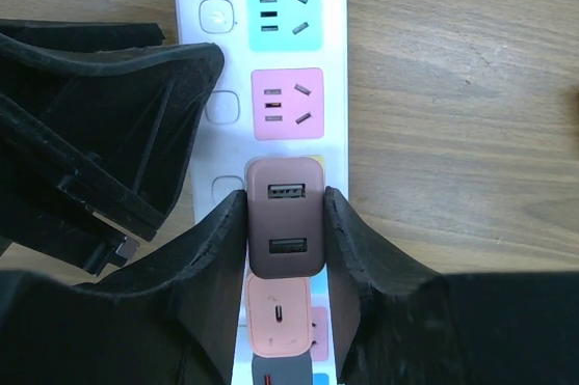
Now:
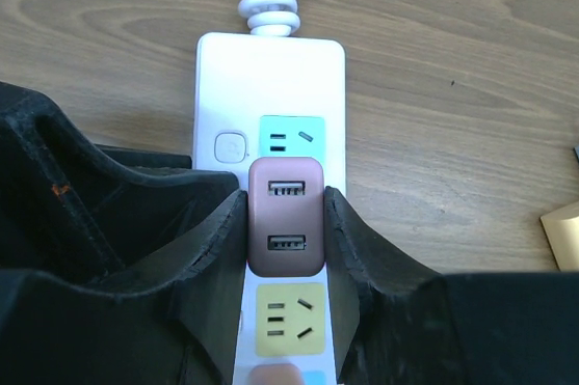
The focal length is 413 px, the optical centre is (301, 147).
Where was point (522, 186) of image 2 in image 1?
[567, 55]
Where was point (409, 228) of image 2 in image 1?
[427, 100]
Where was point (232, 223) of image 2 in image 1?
on the gripper
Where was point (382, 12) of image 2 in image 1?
out of view
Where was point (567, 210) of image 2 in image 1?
out of view
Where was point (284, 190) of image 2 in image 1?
moved
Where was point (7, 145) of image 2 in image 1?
moved
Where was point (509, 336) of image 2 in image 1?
on the gripper
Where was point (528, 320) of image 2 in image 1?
on the gripper
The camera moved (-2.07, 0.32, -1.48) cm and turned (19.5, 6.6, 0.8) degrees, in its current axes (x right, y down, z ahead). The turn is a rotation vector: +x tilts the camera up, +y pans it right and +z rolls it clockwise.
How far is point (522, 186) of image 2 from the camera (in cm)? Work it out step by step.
In image 1: (567, 55)
Lens distortion: small
Corrected for the turn = (567, 55) rotated by (-19.5, -6.6, -0.8) degrees = (500, 196)
Disparity in x = 500 - 522 = -22 px
Pixels from centre = 500 - 301 = 199 px
Depth = (focal length * move right - pixels from centre * move ahead) / disparity = (413 * (-2.07) - 199 * (-1.48)) / (-22) = (-854.91 - (-294.52)) / (-22) = -560.39 / (-22) = 25.5 cm
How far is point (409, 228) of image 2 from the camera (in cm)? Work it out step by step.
In image 1: (427, 100)
Lens distortion: small
Corrected for the turn = (427, 100) rotated by (-19.5, -6.6, -0.8) degrees = (378, 240)
Disparity in x = 378 - 409 = -31 px
Pixels from centre = 378 - 301 = 77 px
Depth = (focal length * move right - pixels from centre * move ahead) / disparity = (413 * (-2.07) - 77 * (-1.48)) / (-31) = (-854.91 - (-113.96)) / (-31) = -740.95 / (-31) = 23.9 cm
